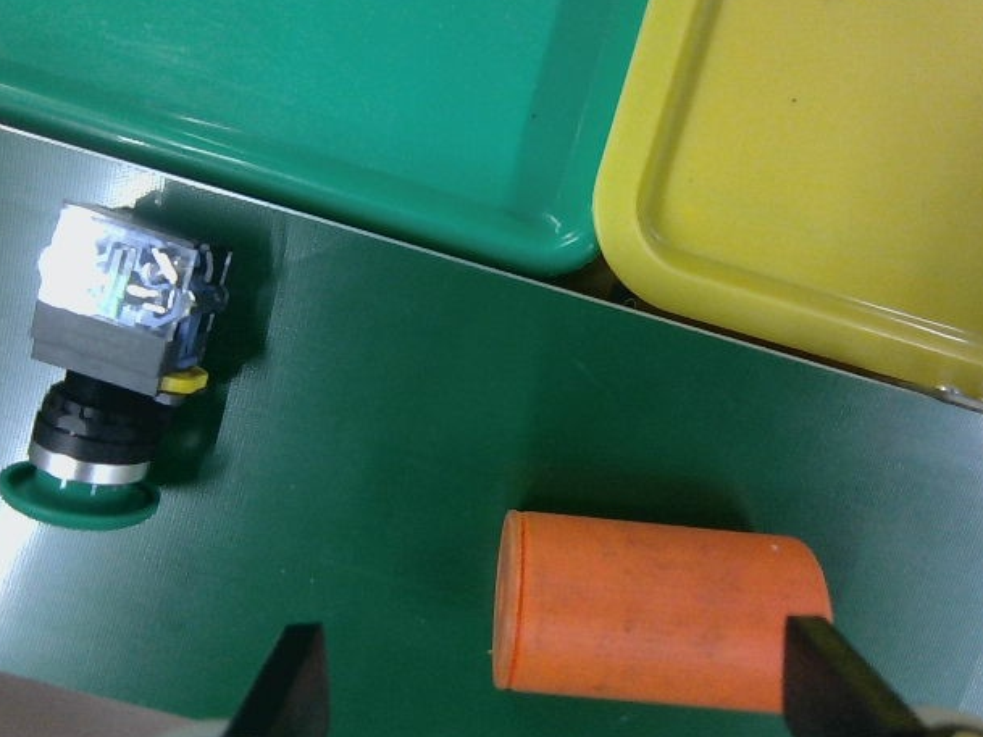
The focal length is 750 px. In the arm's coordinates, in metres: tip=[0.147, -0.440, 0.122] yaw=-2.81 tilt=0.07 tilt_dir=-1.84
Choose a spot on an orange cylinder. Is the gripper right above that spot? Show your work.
Orange cylinder: pixel (660, 623)
Going straight down, the gripper lands at: (541, 605)
Error right in the picture ≈ 0.028 m
Error up in the picture ≈ -0.004 m
Picture right, in the arm's axes = (cos(yaw), sin(yaw)) = (cos(-2.81), sin(-2.81)) = (-0.946, -0.326)
Picture up, in the arm's axes = (-sin(yaw), cos(yaw)) = (0.326, -0.946)
Move = error right × picture right + error up × picture up = 0.028 × (-0.946, -0.326) + (-0.004) × (0.326, -0.946) = (-0.028, -0.005) m
Goal = tip + move = (0.147, -0.440) + (-0.028, -0.005) = (0.119, -0.445) m
Length of the move = √((-0.028)² + (-0.005)²) = 0.028 m
Lined up (within 0.02 m)? 0.028 ≥ 0.02, so no
